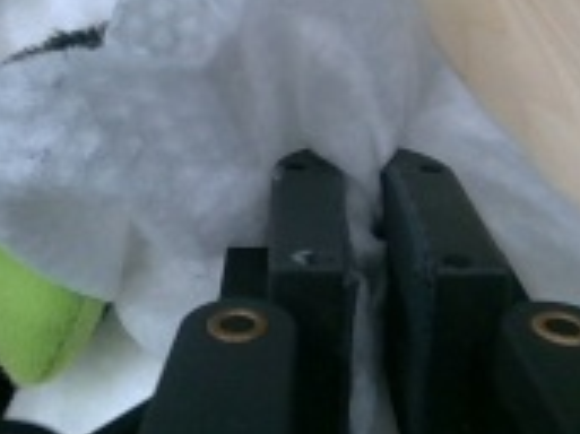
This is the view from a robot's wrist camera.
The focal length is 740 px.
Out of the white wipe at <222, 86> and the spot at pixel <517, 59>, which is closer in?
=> The nearer one is the white wipe at <222, 86>.
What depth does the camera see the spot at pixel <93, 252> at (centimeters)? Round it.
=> Roughly 11 cm.
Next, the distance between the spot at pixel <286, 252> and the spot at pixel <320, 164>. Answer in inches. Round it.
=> roughly 1 in
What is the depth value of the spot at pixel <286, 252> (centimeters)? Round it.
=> I'd estimate 8 cm.
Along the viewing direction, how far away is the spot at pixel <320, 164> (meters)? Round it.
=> The camera is 0.11 m from the spot at pixel <320, 164>.
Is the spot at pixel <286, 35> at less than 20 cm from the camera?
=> Yes
